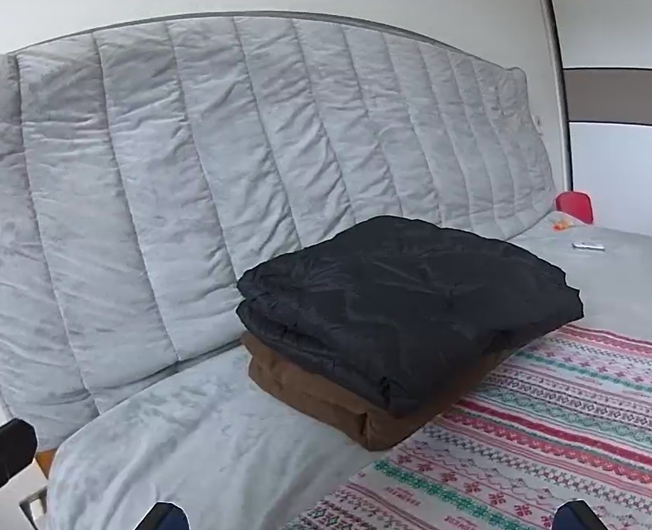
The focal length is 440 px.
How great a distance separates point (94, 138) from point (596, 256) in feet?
3.957

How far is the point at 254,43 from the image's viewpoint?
0.765 metres

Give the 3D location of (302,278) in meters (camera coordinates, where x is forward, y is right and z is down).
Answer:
(0.528, -0.028, 0.016)

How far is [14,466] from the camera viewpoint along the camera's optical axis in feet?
0.369

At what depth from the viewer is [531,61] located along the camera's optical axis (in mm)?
1772

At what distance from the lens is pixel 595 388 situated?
1.583 feet

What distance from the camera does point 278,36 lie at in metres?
0.802

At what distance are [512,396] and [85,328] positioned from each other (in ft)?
1.862

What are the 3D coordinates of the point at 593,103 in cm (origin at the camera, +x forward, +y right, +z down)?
(189.4, 132.8, -93.8)

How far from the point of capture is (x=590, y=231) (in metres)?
1.363

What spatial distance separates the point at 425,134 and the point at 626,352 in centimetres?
70.0

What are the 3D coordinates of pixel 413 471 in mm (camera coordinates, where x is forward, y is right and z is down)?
(401, 88, 206)

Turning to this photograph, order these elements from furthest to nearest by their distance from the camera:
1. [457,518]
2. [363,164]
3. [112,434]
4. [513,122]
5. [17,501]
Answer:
[513,122], [363,164], [17,501], [112,434], [457,518]

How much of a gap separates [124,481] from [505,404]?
472 mm

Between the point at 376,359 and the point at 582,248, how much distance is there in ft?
3.456

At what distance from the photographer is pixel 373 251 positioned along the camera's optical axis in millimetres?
559

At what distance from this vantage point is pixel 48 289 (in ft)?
1.649

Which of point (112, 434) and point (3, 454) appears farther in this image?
point (112, 434)

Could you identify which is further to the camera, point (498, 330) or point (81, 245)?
point (81, 245)

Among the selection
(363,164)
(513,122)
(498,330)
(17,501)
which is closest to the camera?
(498,330)

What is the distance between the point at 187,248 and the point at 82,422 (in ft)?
0.961

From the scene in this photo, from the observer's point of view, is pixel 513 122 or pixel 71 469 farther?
pixel 513 122

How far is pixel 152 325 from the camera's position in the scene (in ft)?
1.928
